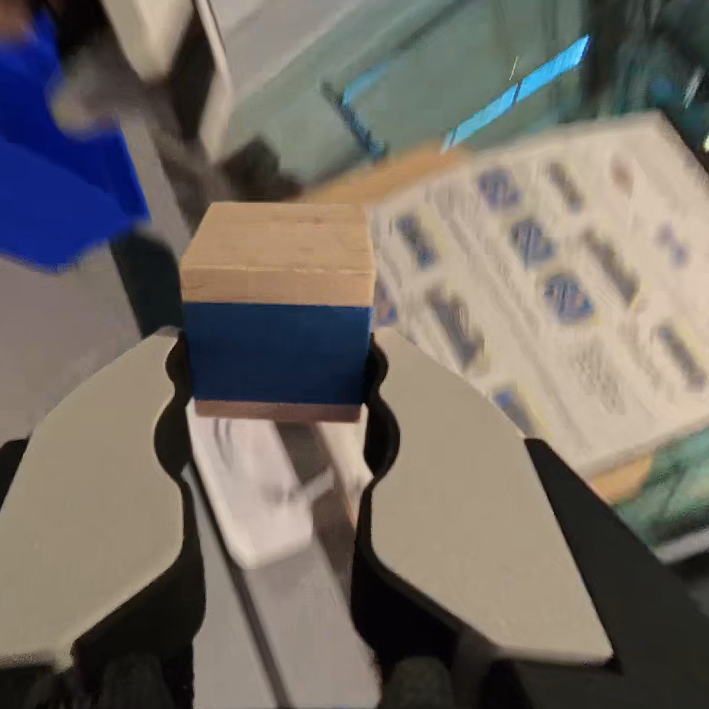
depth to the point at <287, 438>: 214.5 cm
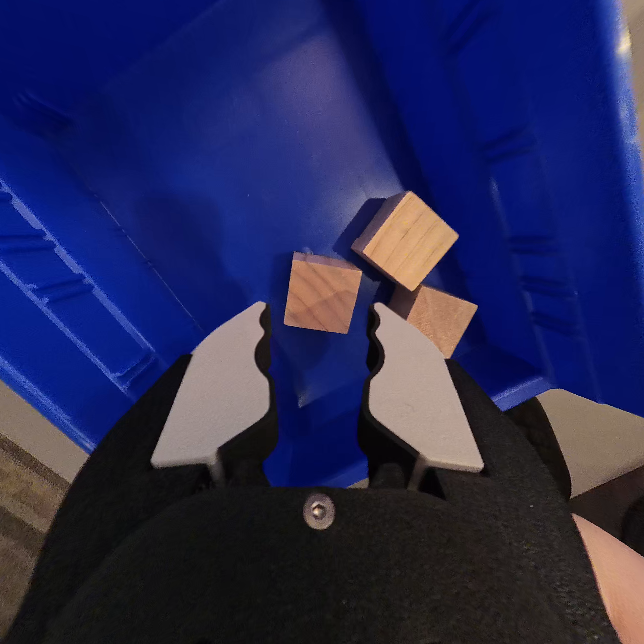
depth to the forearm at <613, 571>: 20.7 cm
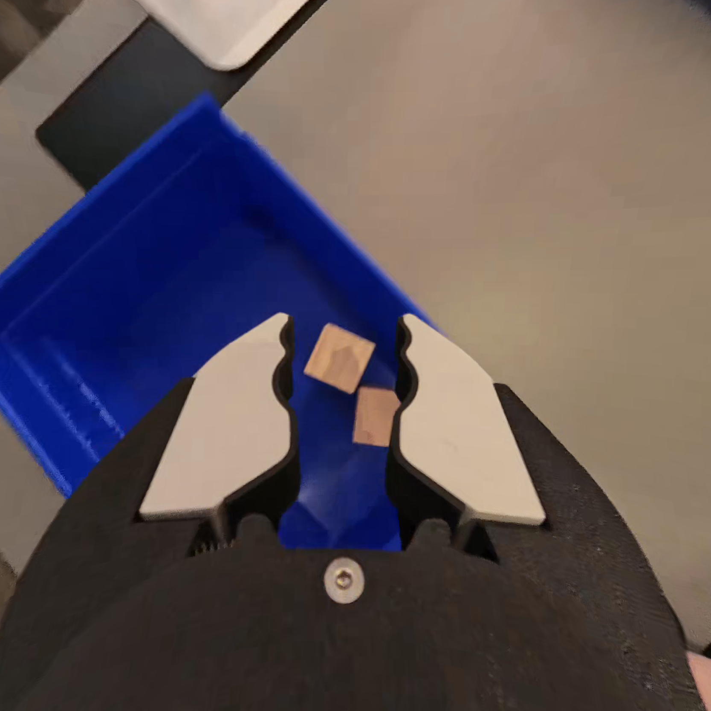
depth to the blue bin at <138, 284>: 27.0 cm
